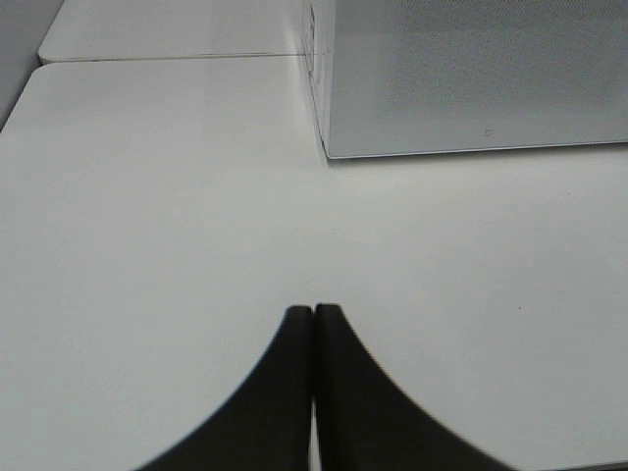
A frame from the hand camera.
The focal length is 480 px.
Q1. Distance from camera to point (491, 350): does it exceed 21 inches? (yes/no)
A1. no

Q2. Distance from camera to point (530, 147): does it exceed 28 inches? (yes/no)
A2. no

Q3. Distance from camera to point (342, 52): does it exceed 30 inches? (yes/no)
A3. no

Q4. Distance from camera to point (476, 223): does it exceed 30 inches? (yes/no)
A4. no

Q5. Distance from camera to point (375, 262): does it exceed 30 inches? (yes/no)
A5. no

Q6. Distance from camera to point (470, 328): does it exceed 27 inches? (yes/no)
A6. no

